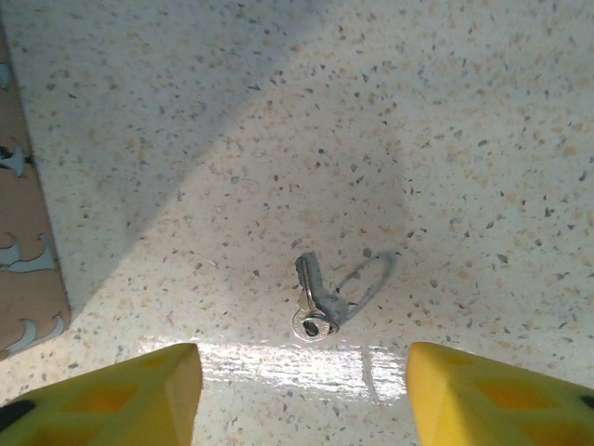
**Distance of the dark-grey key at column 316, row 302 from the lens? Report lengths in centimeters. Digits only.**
14.9

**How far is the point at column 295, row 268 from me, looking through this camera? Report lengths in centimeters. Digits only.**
14.9

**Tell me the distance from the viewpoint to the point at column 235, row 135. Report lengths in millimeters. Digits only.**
151

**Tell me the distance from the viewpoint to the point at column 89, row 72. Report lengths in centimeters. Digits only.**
16.1

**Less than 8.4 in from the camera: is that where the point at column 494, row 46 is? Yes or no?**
Yes.

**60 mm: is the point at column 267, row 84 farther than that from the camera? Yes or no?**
Yes.

